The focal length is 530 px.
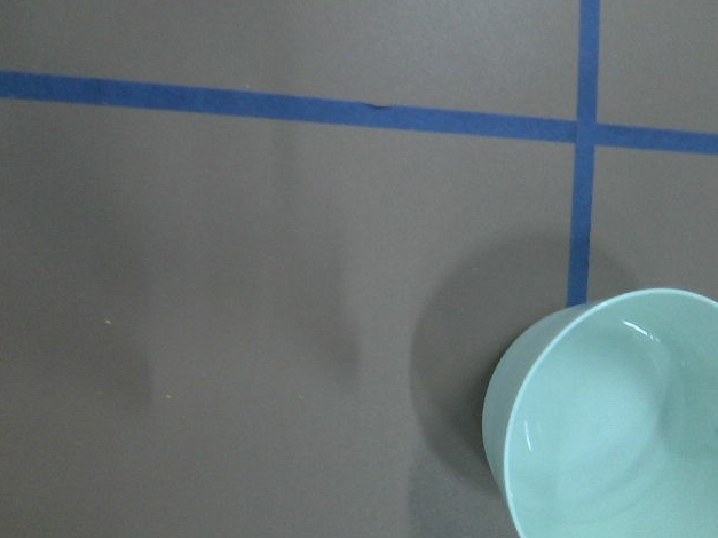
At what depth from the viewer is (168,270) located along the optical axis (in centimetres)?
20.8

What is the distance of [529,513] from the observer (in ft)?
0.731

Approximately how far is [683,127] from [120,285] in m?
0.255

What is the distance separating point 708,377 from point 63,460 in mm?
267

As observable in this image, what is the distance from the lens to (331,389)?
0.725ft

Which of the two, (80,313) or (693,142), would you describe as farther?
(693,142)

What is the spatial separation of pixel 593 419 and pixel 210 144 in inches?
8.04

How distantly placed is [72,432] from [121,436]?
18 millimetres

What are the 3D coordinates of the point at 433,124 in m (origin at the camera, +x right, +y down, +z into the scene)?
(0.031, -0.061, 0.224)

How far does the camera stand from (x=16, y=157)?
0.645ft

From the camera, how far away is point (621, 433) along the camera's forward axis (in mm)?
242

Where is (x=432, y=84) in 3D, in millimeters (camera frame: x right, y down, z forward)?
(31, -78, 223)

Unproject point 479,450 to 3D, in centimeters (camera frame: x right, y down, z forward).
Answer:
(5.3, 8.0, 23.3)

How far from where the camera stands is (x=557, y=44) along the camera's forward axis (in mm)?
232

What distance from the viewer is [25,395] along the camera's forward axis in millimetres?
201

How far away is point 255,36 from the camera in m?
0.210

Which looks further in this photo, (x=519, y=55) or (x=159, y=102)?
(x=519, y=55)

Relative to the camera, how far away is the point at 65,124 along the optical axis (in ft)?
0.654

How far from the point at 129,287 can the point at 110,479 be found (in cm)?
7.5

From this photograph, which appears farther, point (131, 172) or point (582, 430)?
point (582, 430)

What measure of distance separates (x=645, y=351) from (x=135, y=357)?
219 millimetres
